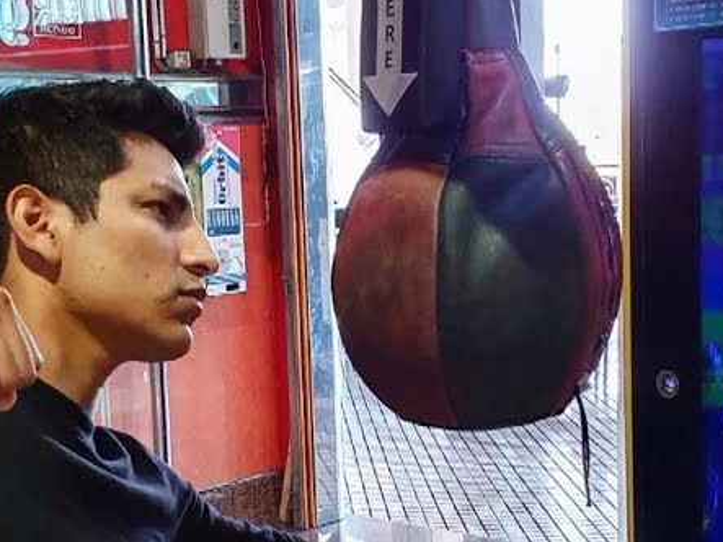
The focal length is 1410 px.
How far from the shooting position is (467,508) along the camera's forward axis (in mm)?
5711

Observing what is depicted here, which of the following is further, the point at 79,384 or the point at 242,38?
the point at 242,38

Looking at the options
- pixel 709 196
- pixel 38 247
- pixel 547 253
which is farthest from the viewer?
pixel 709 196

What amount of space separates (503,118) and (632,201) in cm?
80

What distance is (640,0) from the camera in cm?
193

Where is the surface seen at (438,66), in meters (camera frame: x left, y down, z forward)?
(-0.07, -0.18, 1.23)

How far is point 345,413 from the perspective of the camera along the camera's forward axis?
26.9 ft

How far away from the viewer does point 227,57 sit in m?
5.25

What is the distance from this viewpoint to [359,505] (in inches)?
231

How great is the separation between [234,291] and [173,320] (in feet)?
12.2

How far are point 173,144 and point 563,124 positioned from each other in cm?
64

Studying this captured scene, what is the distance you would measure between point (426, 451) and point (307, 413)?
1728 millimetres

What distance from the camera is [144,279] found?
1.62m

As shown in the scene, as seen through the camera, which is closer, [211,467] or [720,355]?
[720,355]

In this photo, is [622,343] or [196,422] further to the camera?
[196,422]

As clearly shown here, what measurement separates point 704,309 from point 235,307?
356 centimetres

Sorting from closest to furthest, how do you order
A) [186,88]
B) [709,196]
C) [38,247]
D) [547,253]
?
1. [547,253]
2. [38,247]
3. [709,196]
4. [186,88]

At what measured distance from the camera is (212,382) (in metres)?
5.34

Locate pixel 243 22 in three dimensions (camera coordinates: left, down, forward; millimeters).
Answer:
(444, -942, 5333)

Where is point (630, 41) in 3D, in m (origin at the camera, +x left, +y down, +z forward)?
(-0.38, -0.32, 1.97)

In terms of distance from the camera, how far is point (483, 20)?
124 centimetres

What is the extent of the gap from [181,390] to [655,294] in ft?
11.4

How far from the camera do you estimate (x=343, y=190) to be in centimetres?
1021
